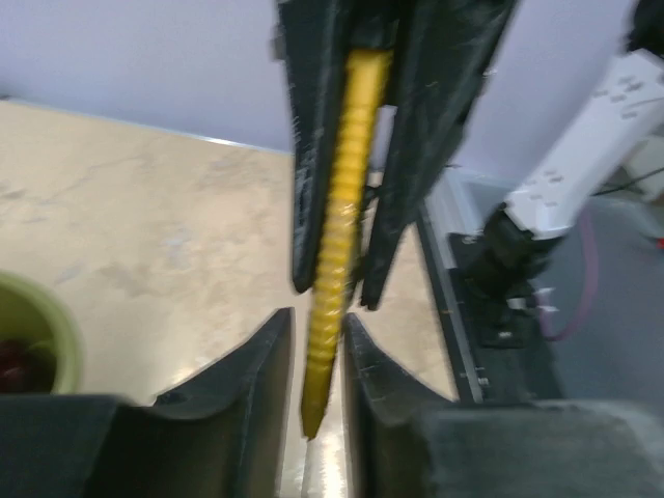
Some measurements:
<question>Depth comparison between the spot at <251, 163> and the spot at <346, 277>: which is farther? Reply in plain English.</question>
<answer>The spot at <251, 163> is deeper.</answer>
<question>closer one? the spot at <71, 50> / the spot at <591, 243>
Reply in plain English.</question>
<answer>The spot at <71, 50> is the nearer one.</answer>
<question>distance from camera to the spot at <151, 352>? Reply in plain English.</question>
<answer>16.0 inches, roughly.</answer>
